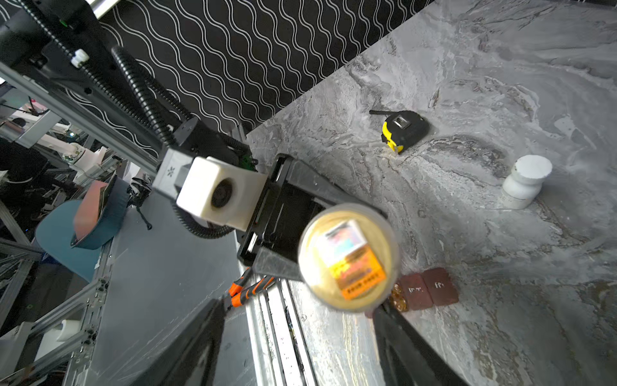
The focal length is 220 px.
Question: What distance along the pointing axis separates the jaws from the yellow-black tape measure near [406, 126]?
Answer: 33.8 cm.

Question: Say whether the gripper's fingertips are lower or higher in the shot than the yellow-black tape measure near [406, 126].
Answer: Lower.

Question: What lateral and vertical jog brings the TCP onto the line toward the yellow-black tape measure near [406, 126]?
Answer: Right: 20.3 cm, up: 0.3 cm.

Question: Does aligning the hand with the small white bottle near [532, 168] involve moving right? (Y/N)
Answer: Y.

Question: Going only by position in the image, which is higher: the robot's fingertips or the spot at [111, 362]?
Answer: The robot's fingertips.

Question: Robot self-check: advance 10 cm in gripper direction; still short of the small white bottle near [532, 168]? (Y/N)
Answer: Y.

